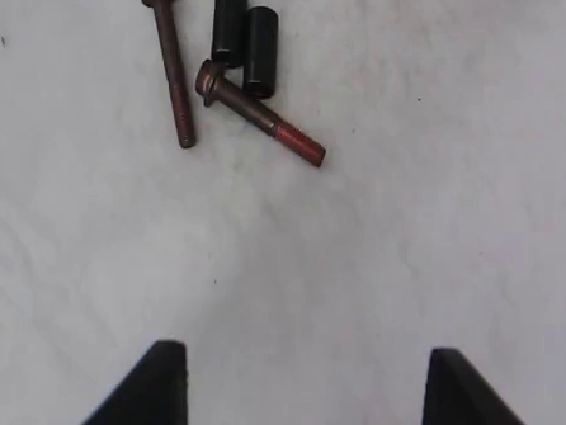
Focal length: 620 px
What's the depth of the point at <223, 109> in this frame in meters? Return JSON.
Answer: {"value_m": 0.296}
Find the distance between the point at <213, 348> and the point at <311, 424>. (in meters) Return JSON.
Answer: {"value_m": 0.052}
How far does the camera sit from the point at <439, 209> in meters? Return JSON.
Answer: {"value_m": 0.280}
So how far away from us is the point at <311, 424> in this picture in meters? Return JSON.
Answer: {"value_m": 0.264}
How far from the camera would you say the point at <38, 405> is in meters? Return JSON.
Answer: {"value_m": 0.265}
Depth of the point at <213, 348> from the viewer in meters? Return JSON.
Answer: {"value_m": 0.269}
